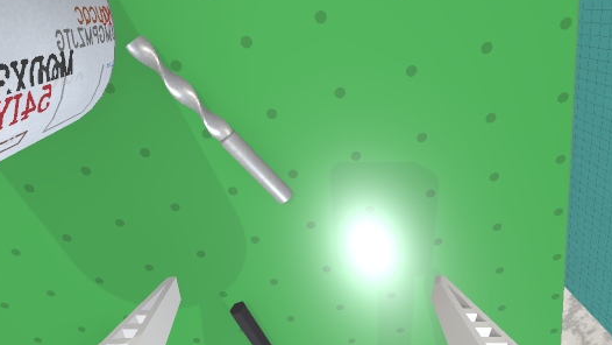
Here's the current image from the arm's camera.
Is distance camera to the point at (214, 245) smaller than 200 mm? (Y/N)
Y
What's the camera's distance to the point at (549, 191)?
approximately 126 mm
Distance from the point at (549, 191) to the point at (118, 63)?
approximately 152 mm
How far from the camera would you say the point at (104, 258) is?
approximately 133 mm
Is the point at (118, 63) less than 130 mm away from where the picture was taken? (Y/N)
Y
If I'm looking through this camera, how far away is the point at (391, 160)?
approximately 118 mm
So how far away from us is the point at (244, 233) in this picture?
approximately 130 mm
